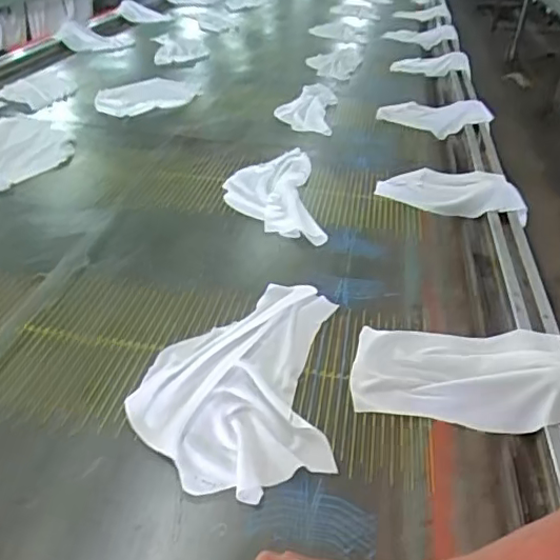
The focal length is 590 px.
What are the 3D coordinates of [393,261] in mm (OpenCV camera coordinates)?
(181, -29, 940)

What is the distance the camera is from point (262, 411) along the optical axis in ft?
2.062

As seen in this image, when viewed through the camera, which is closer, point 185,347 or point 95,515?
point 95,515

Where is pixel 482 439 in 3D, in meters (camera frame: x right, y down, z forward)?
(0.214, 0.168, 0.620)

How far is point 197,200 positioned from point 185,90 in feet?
1.847

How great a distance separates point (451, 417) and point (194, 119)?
2.992 ft

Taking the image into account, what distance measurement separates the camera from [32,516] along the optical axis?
1.682 ft

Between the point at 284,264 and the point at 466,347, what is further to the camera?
the point at 284,264

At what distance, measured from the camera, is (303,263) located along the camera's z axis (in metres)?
0.936

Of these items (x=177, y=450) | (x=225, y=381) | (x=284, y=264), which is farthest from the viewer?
(x=284, y=264)

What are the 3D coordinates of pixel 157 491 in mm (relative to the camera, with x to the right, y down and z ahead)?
(-114, 197, 549)

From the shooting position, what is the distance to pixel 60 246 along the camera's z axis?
2.876 feet

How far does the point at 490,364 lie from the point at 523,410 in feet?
0.269

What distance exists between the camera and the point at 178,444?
1.925 ft

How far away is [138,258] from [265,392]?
0.326 m

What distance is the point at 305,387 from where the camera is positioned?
26.18 inches

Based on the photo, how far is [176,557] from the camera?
495 millimetres

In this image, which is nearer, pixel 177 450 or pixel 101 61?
pixel 177 450

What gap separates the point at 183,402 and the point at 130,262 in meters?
0.302

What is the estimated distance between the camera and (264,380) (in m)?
0.664

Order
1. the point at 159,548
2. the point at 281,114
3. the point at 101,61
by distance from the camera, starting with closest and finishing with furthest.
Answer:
the point at 159,548 → the point at 281,114 → the point at 101,61

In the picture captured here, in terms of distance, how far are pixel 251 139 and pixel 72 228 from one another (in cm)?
51.2

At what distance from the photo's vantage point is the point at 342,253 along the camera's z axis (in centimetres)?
92.1
